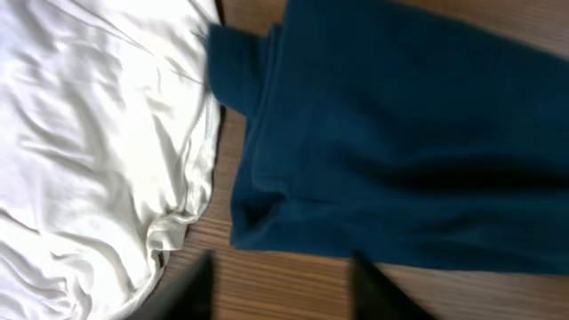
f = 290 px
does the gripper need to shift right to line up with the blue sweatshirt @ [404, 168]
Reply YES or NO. YES.
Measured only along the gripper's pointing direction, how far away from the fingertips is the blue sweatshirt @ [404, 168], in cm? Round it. It's 9cm.
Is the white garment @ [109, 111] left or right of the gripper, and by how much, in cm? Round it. Best guess: 10cm left.
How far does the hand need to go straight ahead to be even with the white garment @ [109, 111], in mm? It's 87mm.
